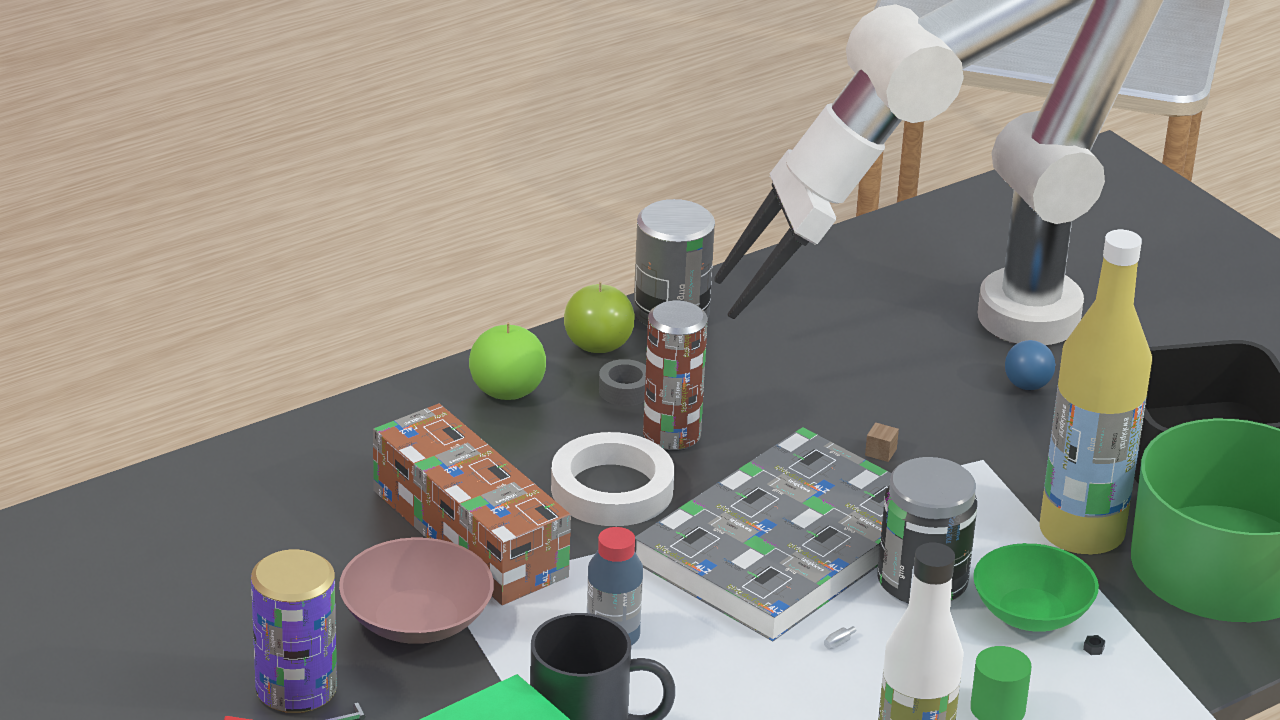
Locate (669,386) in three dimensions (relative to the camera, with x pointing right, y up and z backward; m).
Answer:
(0.026, -0.024, -2.842)

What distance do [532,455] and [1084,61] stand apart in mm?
625

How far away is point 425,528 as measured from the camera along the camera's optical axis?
108.58 inches

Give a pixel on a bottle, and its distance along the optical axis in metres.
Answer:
[924, 646], 2.410 metres

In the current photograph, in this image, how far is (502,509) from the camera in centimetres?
268.7

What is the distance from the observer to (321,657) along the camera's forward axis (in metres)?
2.540

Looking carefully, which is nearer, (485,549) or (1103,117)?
(485,549)

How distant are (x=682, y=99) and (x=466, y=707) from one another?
8.004ft

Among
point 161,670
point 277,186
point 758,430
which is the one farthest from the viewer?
point 277,186

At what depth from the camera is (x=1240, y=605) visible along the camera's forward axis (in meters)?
2.698

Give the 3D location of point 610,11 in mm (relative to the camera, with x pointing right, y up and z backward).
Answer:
(-47, 552, -5026)

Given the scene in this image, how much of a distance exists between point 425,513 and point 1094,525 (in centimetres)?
58.1

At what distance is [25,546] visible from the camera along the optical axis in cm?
273.5

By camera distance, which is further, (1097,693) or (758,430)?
(758,430)

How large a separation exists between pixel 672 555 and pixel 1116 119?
225.8cm

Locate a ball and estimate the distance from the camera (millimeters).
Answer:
(1030, 365), 2958 millimeters

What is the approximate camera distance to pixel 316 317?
4266 mm

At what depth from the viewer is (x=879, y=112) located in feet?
9.254

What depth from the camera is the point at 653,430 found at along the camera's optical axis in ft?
9.438
